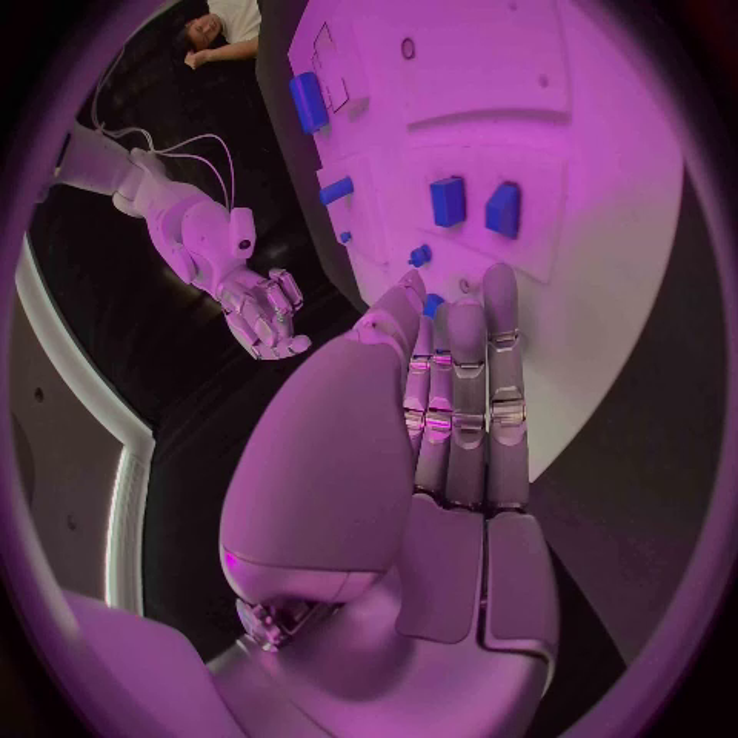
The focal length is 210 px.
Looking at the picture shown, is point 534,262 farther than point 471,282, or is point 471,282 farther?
point 471,282

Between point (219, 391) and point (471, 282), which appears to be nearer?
point (471, 282)

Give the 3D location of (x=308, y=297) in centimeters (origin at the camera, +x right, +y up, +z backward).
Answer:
(-37.4, 34.3, -117.3)

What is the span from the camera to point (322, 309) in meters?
1.072

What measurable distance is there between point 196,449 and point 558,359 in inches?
53.90

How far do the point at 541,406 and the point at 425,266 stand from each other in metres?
0.140

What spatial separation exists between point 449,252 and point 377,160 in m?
0.104

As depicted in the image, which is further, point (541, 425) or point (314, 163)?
point (314, 163)

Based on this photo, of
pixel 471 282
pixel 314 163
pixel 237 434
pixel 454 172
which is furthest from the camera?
pixel 237 434

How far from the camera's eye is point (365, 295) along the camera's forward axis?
386 mm

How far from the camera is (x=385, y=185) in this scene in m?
0.173

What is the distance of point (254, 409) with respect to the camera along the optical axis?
0.852m

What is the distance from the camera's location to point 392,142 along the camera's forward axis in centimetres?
13.3

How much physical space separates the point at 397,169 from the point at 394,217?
43 mm

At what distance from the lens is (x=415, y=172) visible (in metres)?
0.127

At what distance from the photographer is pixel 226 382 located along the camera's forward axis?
41.39 inches

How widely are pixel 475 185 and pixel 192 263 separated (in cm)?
34.0

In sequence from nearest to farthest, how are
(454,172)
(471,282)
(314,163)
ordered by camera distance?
(454,172) < (471,282) < (314,163)

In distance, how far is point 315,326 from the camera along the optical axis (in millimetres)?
1009

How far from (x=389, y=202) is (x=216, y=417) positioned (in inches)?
46.62

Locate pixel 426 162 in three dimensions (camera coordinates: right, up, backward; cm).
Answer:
(3.7, 11.2, -11.2)

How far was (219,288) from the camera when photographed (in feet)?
0.781

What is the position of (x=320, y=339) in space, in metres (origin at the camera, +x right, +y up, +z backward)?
(-0.234, 0.115, -0.938)
